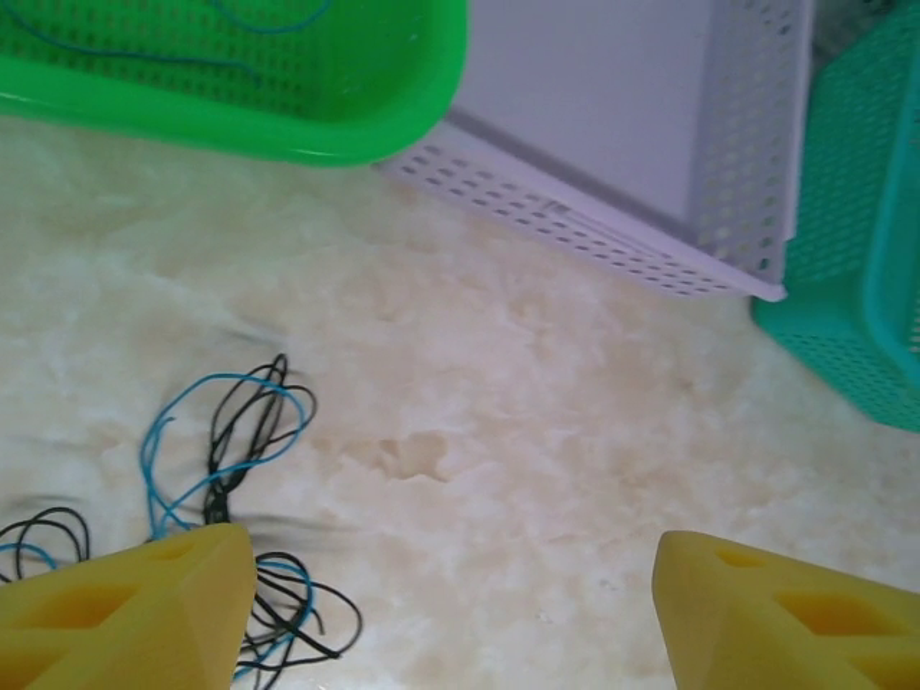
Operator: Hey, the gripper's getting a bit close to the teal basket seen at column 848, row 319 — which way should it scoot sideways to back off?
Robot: Left.
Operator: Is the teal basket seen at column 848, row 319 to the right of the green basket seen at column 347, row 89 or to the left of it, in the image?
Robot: Right.
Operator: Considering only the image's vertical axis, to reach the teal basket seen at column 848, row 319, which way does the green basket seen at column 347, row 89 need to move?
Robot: Down.
